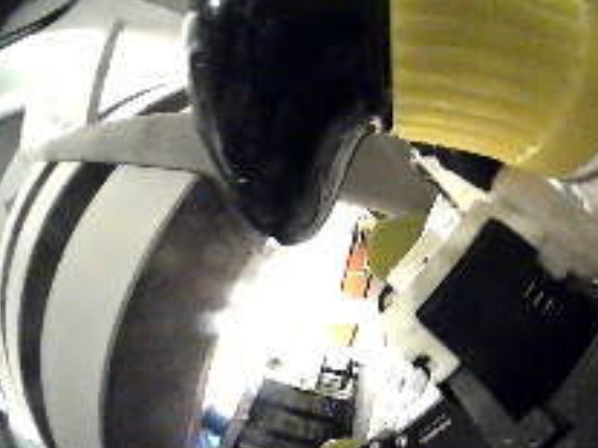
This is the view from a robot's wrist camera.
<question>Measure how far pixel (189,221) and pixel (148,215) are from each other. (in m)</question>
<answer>0.369m</answer>
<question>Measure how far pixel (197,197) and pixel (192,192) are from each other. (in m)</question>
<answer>0.091m</answer>
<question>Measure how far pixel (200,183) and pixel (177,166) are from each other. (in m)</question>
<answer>0.291m</answer>
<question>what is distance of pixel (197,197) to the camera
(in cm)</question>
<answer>197.9cm</answer>
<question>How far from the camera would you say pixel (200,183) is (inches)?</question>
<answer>77.8in</answer>
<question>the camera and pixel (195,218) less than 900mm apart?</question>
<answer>no</answer>
